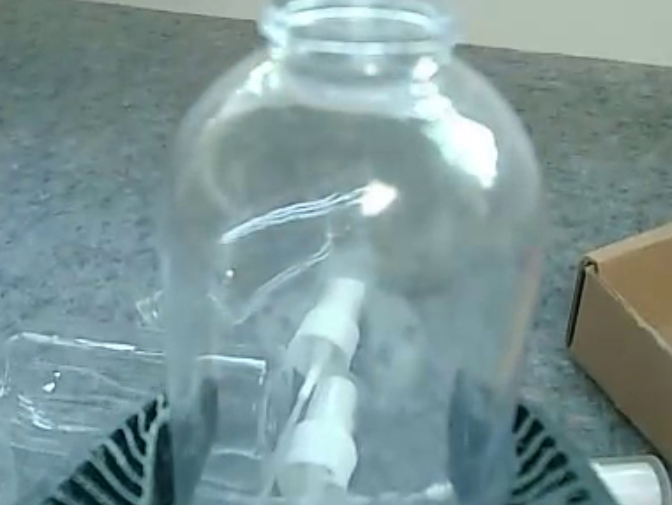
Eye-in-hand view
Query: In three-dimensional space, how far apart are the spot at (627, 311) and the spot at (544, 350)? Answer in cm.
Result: 4.4
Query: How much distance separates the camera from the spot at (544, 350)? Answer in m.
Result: 0.277
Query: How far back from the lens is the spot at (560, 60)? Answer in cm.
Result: 44.3
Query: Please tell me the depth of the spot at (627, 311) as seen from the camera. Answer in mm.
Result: 238
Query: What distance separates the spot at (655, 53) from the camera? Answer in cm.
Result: 43.4
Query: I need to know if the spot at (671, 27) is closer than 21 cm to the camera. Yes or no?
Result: No
